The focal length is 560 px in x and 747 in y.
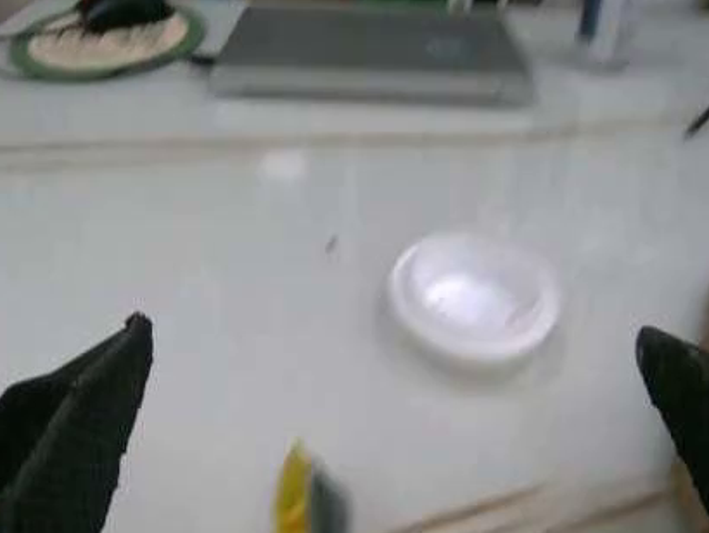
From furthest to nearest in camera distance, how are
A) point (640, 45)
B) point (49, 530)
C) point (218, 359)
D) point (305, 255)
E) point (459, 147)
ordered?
1. point (640, 45)
2. point (459, 147)
3. point (305, 255)
4. point (218, 359)
5. point (49, 530)

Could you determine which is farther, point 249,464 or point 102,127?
point 102,127

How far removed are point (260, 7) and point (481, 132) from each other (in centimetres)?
31.2

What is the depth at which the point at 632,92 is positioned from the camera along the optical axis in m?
0.560

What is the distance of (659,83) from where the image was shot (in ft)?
1.884

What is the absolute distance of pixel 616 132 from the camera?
501 millimetres

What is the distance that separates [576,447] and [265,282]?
19.0 cm

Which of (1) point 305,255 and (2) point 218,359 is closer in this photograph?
(2) point 218,359

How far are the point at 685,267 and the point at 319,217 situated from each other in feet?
0.800

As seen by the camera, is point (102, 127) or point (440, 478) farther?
point (102, 127)

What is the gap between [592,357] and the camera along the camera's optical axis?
313 mm

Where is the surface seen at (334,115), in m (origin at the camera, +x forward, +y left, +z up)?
(0.514, 0.018, 0.100)

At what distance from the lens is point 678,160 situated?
0.471 meters

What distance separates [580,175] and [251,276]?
0.265 metres

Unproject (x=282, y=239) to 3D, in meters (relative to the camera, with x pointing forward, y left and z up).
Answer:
(0.383, 0.049, 0.013)

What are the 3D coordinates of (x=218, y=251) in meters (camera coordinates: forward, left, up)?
(0.371, 0.090, 0.007)

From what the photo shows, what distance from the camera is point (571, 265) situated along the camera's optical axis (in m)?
0.370

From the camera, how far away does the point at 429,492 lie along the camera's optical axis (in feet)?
0.826

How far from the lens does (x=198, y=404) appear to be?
0.283m

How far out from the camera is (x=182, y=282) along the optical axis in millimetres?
349

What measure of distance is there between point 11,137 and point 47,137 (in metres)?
0.032

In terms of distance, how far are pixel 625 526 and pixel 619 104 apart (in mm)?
377

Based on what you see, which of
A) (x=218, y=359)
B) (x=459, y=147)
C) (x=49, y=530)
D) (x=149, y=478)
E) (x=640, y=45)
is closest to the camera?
(x=49, y=530)
